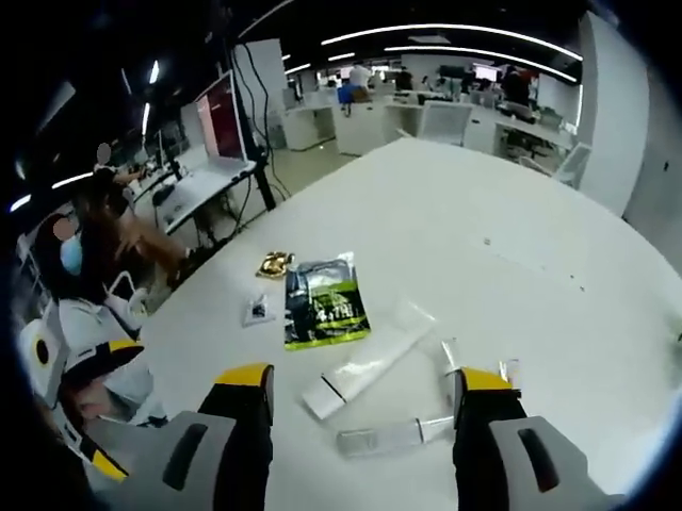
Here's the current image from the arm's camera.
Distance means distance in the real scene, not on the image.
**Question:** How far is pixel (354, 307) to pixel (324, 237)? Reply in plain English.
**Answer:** Looks like 176 mm.

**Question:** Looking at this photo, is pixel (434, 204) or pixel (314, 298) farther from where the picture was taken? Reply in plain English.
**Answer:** Pixel (434, 204) is the farther one.

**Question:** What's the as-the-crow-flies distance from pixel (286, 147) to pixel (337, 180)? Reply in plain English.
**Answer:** Close to 3553 mm.

